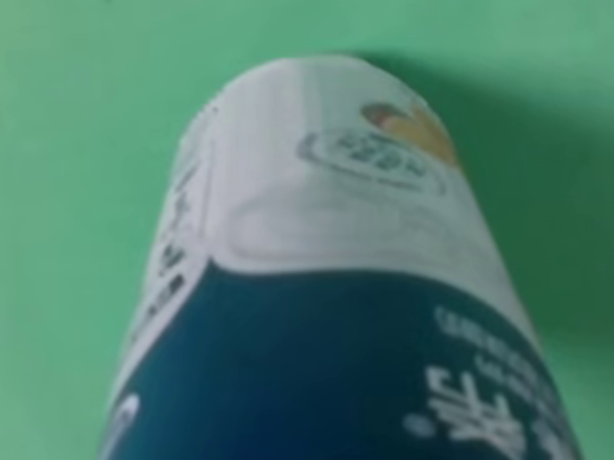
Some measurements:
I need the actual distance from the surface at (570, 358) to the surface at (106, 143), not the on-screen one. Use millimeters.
About 102 mm.
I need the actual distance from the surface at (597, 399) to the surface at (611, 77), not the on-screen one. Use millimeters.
About 65 mm.
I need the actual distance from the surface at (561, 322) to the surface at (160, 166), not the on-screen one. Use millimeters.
About 85 mm.
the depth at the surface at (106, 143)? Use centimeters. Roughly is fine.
About 23 cm.
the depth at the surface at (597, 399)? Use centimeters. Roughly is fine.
About 24 cm.
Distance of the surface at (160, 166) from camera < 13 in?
Yes.
